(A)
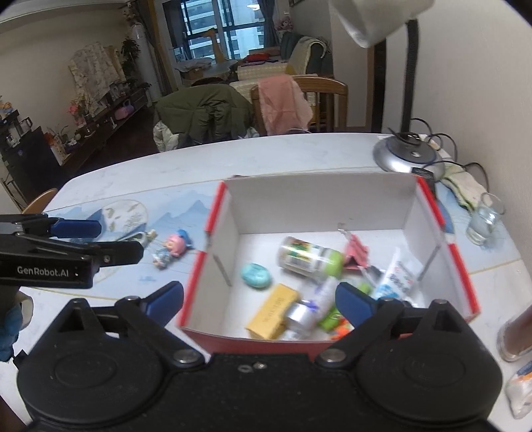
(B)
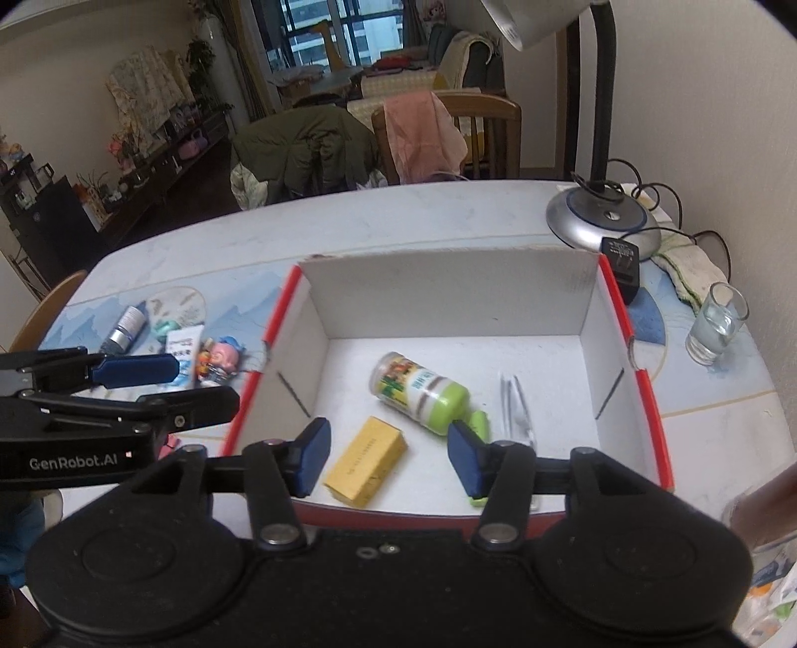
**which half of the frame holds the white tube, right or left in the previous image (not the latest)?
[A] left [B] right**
[B]

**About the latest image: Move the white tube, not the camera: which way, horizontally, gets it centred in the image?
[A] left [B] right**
[B]

